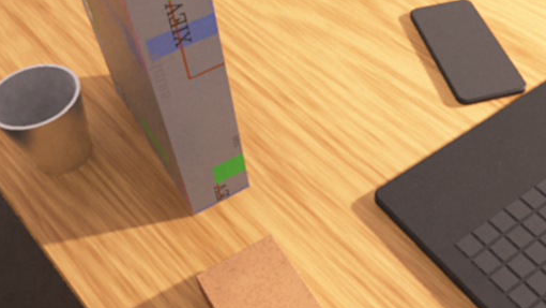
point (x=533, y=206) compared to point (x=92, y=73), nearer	point (x=533, y=206)
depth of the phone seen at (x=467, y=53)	67.0cm
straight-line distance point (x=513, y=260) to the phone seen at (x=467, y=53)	25.1cm
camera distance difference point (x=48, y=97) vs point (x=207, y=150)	9.7cm
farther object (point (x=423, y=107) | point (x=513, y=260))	point (x=423, y=107)
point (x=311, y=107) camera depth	65.2cm
